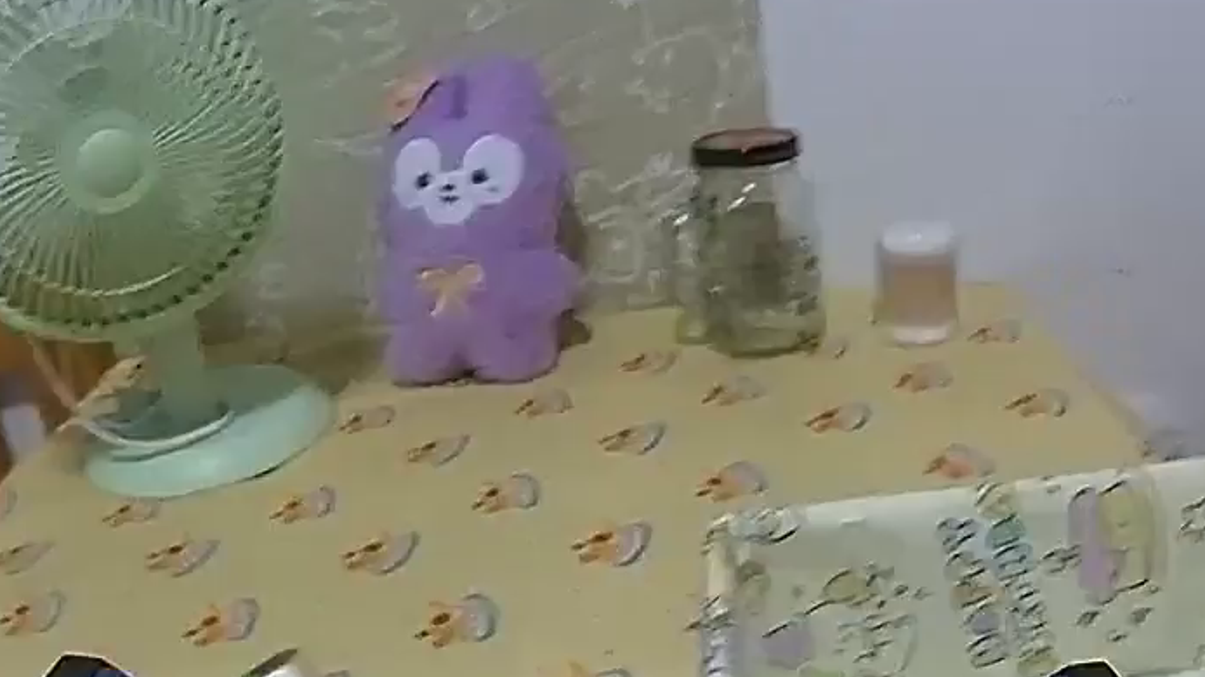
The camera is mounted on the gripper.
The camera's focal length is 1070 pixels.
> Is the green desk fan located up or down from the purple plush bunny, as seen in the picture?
Up
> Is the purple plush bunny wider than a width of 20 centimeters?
No
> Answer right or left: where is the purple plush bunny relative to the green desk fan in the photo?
Right
